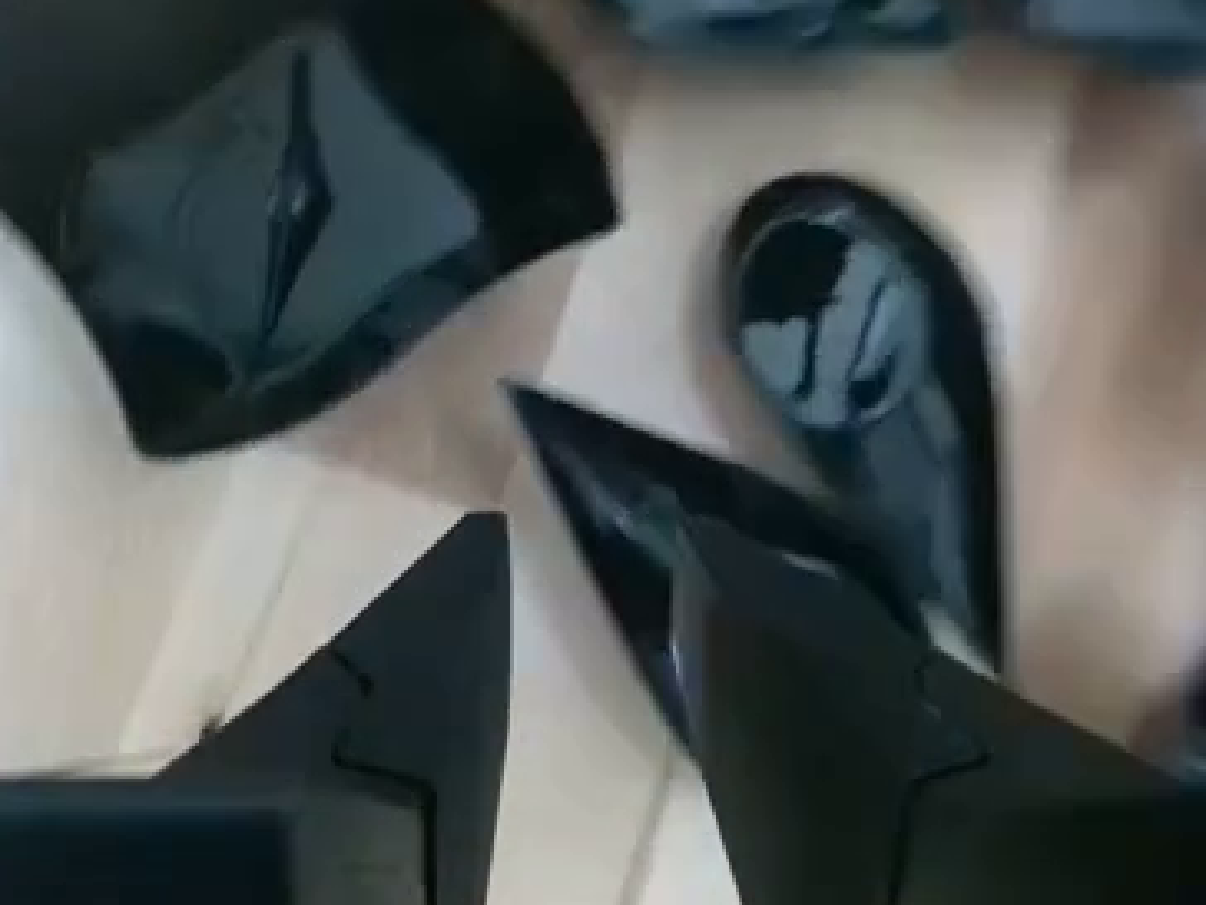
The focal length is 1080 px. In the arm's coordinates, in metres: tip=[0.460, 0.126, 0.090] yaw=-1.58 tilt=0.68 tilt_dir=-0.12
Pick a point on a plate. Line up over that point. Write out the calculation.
Plate: at (558, 429)
Going straight down, the gripper lands at: (509, 619)
Gap right in the image ≈ 0.006 m
Gap up in the image ≈ 0.029 m
Image right, in the arm's axes = (cos(yaw), sin(yaw)) = (cos(-1.58), sin(-1.58)) = (-0.009, -1.000)
Image up, in the arm's axes = (-sin(yaw), cos(yaw)) = (1.000, -0.009)
Move = gap right × image right + gap up × image up = 0.006 × (-0.009, -1.000) + 0.029 × (1.000, -0.009) = (0.029, -0.006) m
Goal = tip + move = (0.460, 0.126) + (0.029, -0.006) = (0.489, 0.120) m
Length of the move = √(0.029² + (-0.006)²) = 0.030 m
Lined up before moving (within 0.02 m)? 0.030 ≥ 0.02, so no
